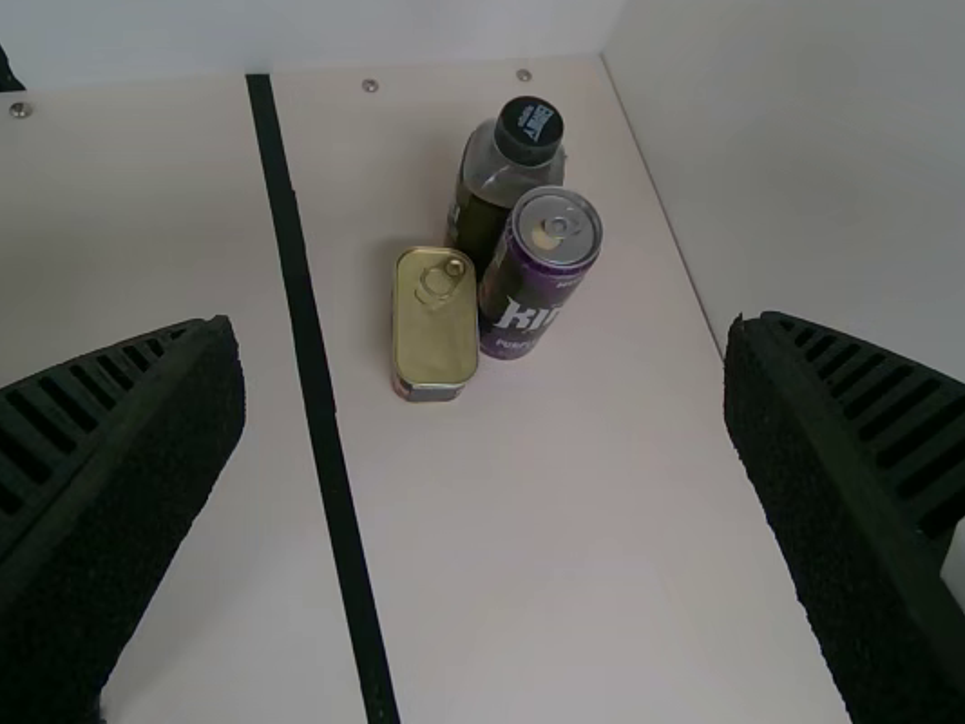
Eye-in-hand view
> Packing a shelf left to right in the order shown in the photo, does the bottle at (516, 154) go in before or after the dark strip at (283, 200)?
After
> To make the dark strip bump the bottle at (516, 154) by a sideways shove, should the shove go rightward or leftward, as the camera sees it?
Rightward
